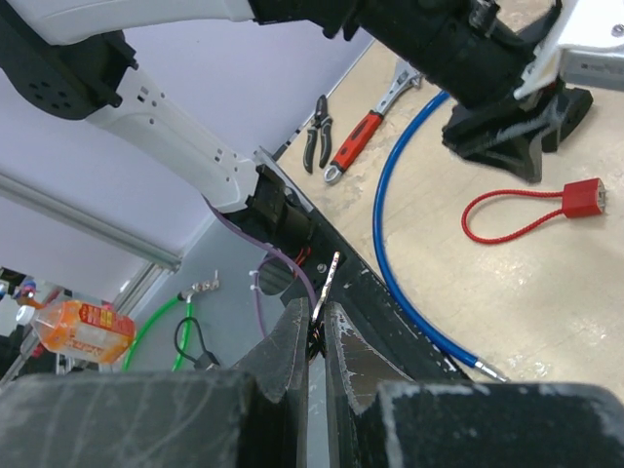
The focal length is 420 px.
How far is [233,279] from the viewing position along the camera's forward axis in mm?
732

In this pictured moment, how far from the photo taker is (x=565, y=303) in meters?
0.38

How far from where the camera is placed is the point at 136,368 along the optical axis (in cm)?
81.4

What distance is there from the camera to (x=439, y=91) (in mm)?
603

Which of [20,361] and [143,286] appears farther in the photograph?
[20,361]

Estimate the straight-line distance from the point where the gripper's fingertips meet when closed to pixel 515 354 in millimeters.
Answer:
314

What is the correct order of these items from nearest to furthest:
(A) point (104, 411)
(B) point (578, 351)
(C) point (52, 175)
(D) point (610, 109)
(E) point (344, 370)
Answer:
(A) point (104, 411), (E) point (344, 370), (B) point (578, 351), (D) point (610, 109), (C) point (52, 175)

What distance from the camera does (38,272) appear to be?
3.324 ft

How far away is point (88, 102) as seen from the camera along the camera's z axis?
37.9 cm

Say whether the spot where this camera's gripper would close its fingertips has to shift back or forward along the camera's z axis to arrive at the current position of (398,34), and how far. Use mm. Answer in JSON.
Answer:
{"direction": "forward", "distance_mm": 124}

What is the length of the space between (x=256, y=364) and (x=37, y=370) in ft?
5.30

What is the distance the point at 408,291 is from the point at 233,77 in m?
0.52

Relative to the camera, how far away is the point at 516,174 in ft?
1.12

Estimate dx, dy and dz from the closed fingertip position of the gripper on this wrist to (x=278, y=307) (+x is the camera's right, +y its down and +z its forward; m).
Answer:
(-0.052, 0.081, 0.482)

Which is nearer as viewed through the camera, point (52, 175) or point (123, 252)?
point (52, 175)

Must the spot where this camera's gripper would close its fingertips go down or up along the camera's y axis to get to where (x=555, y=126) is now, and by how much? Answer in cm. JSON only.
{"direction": "up", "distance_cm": 9.7}

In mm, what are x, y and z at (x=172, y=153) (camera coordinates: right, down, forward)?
(-153, -88, 467)

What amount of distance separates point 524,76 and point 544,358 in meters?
0.25

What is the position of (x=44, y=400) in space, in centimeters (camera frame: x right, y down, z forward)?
(-2.0, 1.3, 3.2)

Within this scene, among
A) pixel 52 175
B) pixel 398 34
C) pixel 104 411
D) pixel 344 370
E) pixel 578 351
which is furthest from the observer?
pixel 52 175

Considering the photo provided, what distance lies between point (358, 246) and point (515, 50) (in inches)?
13.57

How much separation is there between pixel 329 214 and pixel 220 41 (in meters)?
0.36

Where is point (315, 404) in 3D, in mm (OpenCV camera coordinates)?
(1, 37, 91)

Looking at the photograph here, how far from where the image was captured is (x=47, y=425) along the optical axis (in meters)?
0.03

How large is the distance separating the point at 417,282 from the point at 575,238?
169 millimetres

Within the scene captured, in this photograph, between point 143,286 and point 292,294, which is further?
point 143,286

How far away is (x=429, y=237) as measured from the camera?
19.96 inches
